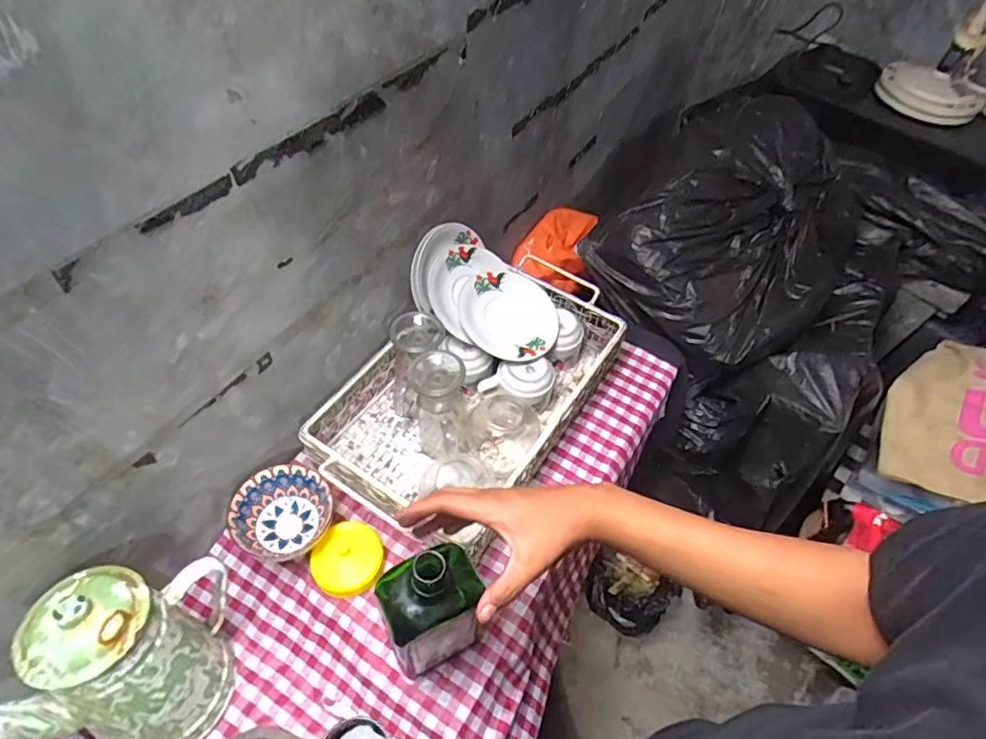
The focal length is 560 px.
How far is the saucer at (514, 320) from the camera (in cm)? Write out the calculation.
Edge pixels: (458, 316), (557, 316)
True span ~ 14.1 cm
Span in pixels = 557 - 458 = 99 px
Distance = focal length * true span / span in pixels = 560 * 14.1 / 99 = 79.8 cm
